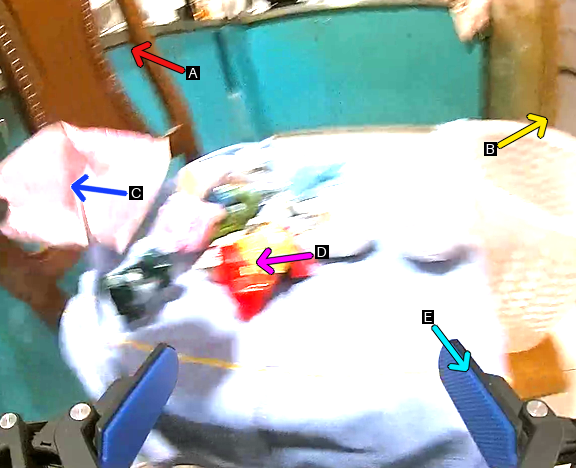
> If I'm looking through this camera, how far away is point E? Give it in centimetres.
8.4 centimetres.
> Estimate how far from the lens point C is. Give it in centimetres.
14.4 centimetres.
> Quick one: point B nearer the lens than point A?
No.
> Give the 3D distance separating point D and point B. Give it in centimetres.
113.5 centimetres.
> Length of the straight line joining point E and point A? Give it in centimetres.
58.7 centimetres.
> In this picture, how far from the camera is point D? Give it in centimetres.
25.9 centimetres.
